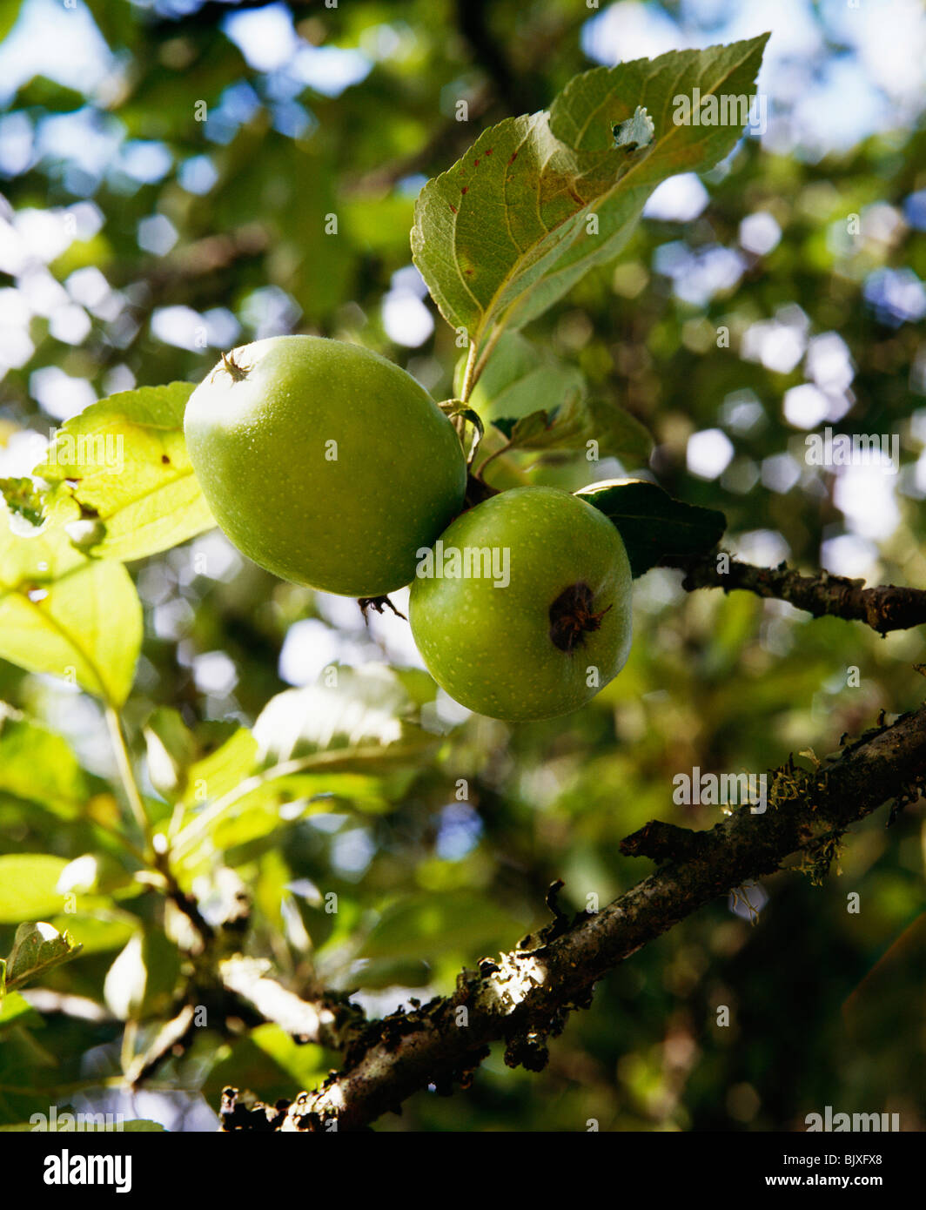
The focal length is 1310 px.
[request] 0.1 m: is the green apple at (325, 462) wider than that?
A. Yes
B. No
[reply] B
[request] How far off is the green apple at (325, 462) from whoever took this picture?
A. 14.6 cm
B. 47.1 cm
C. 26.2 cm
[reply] C
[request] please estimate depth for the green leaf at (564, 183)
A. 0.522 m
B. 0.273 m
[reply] B
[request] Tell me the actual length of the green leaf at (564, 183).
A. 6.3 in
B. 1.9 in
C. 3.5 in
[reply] C
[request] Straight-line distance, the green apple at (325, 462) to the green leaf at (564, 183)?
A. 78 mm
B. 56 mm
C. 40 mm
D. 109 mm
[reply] A
